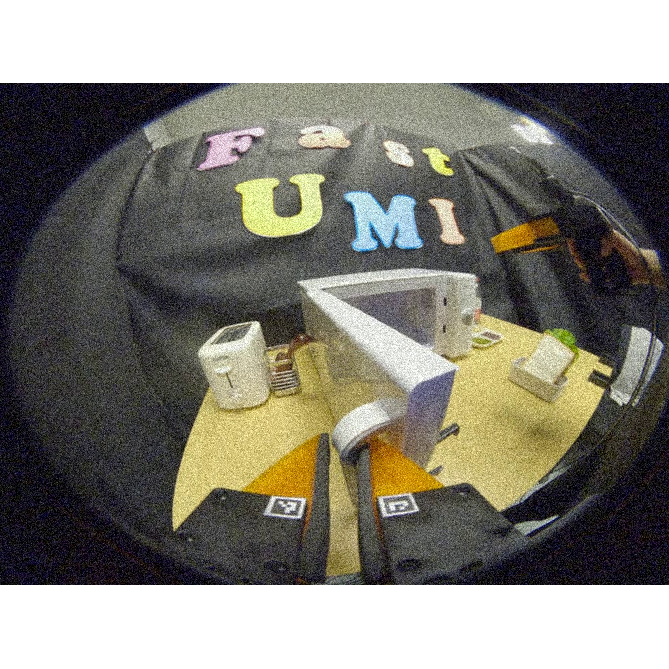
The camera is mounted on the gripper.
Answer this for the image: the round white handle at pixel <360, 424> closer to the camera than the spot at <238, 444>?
yes

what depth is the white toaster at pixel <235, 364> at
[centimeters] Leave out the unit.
44.4

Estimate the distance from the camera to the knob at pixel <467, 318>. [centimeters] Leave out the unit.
53.8

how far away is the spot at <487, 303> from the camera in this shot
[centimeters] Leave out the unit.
104.1

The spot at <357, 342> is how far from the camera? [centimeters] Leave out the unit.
16.6

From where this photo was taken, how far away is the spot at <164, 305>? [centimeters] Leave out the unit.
63.0

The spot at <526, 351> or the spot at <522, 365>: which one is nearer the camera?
spot at <522, 365>

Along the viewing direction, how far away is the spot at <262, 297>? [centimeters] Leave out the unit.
75.4

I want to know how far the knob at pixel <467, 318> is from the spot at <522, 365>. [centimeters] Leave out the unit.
22.7

